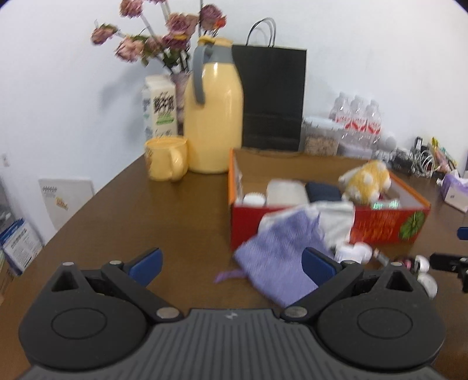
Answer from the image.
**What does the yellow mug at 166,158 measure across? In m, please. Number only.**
0.093

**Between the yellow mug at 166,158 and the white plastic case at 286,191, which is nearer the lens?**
white plastic case

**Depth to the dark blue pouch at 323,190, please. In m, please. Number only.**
0.362

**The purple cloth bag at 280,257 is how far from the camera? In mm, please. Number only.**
231

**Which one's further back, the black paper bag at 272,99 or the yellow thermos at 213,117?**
black paper bag

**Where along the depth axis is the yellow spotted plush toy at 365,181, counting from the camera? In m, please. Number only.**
0.301

